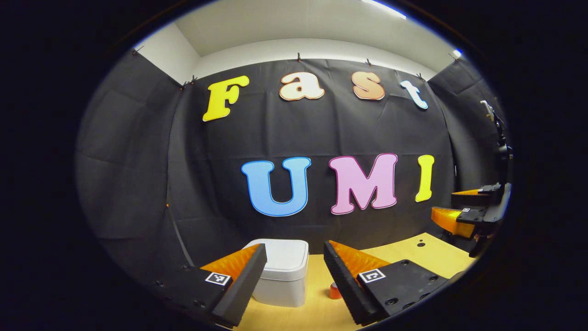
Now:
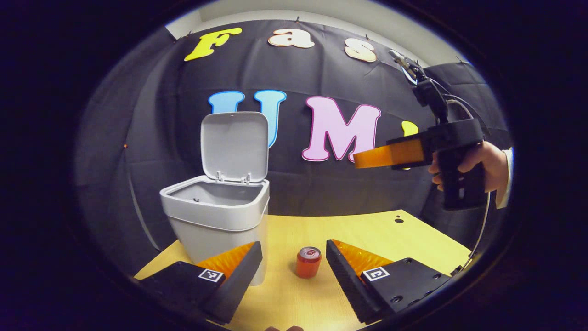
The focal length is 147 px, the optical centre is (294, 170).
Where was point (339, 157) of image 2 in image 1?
[363, 207]
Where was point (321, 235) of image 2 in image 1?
hidden
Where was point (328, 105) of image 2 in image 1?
[349, 164]
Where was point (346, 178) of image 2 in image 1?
[370, 218]
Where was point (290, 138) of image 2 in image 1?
[318, 196]
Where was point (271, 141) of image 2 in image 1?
[304, 204]
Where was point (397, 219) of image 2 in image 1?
[419, 243]
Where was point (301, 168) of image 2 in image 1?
[331, 219]
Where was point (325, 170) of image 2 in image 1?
[351, 216]
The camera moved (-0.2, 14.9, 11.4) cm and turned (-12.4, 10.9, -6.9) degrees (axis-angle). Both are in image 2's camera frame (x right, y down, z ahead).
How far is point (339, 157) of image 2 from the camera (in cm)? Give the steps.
Same point in image 1: (363, 207)
Lens distortion: too large to triangulate
Depth by eye ≈ 62.6 cm
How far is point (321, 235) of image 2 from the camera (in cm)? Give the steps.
Same point in image 1: hidden, so can't triangulate
Depth by eye ≈ 57.1 cm
